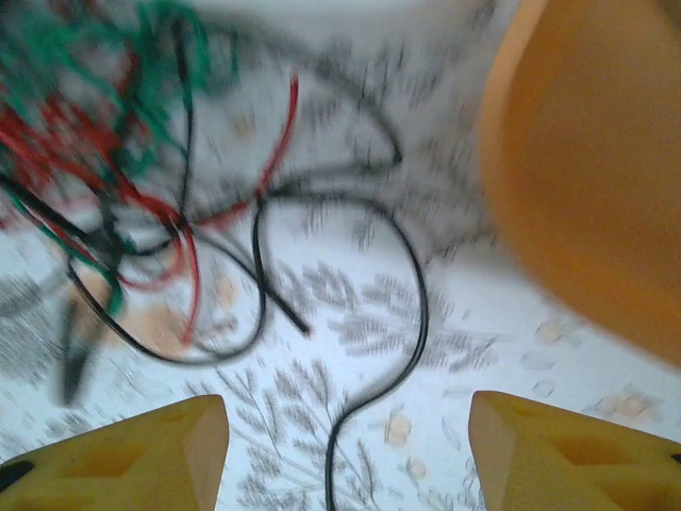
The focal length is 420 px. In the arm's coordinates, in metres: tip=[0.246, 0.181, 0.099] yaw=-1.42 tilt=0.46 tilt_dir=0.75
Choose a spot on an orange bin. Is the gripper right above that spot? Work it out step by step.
Orange bin: pixel (580, 116)
Going straight down, the gripper lands at: (399, 328)
Offset right in the image ≈ 0.065 m
Offset up in the image ≈ 0.081 m
Image right, in the arm's axes = (cos(yaw), sin(yaw)) = (cos(-1.42), sin(-1.42)) = (0.150, -0.989)
Image up, in the arm's axes = (-sin(yaw), cos(yaw)) = (0.989, 0.150)
Move = offset right × image right + offset up × image up = 0.065 × (0.150, -0.989) + 0.081 × (0.989, 0.150) = (0.090, -0.052) m
Target = tip + move = (0.246, 0.181) + (0.090, -0.052) = (0.336, 0.129) m
Length of the move = √(0.090² + (-0.052)²) = 0.104 m
Lined up (within 0.02 m)? 0.104 ≥ 0.02, so no
